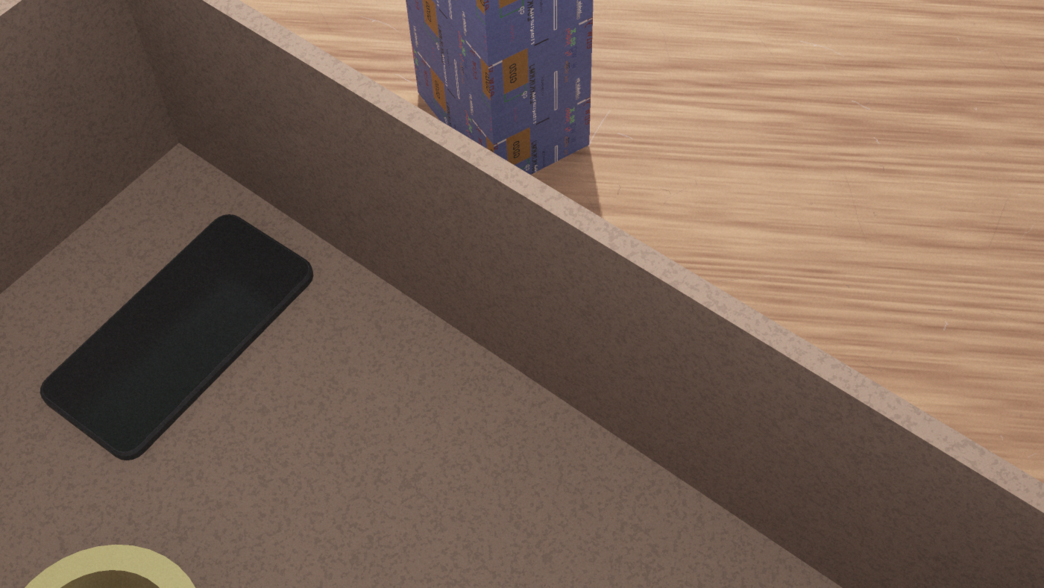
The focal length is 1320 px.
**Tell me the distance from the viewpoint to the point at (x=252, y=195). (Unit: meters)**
0.821

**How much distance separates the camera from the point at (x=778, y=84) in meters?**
0.864

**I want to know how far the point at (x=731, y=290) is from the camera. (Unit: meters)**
0.776

